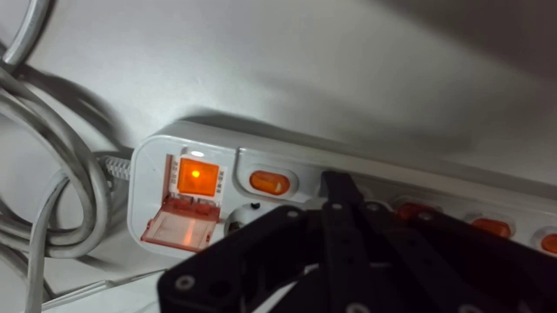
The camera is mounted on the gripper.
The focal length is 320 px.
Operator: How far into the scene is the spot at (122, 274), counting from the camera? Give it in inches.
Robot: 9.6
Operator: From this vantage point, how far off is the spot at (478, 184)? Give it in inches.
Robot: 8.0
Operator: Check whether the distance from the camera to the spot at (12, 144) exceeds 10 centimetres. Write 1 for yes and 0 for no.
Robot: 1
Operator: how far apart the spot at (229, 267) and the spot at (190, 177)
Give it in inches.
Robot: 3.7
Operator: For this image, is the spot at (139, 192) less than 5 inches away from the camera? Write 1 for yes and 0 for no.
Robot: 0
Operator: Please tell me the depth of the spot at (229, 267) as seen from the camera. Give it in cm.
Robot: 9.2
